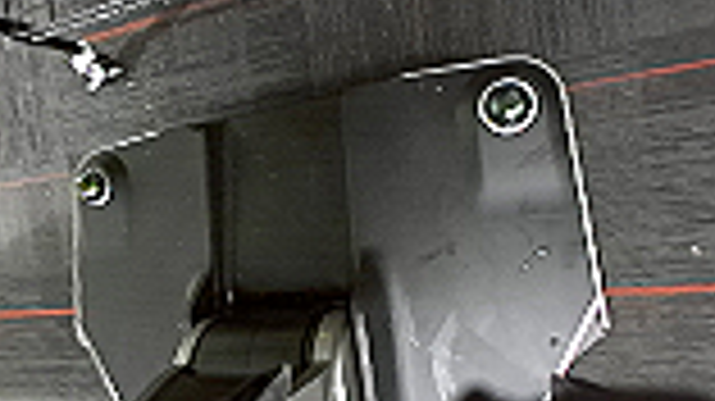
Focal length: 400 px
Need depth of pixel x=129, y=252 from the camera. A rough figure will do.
About 21 inches.
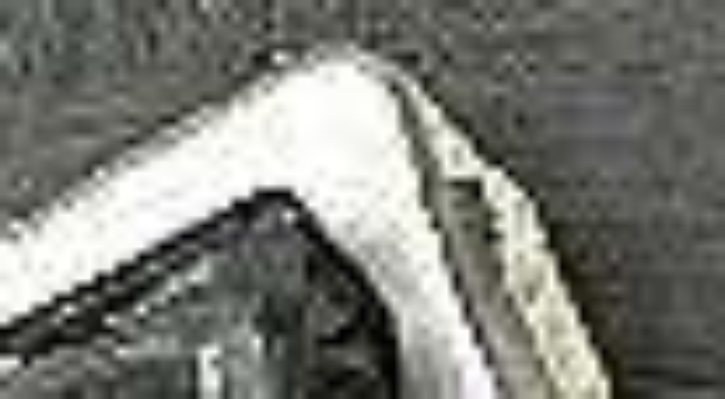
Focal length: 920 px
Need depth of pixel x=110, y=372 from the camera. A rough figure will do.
About 16 inches.
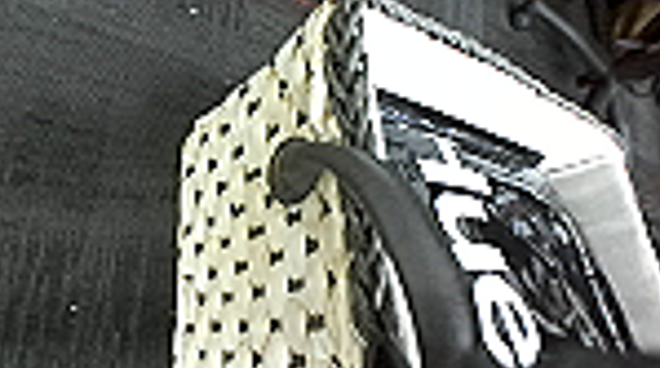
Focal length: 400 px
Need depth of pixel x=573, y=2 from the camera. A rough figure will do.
About 53 inches.
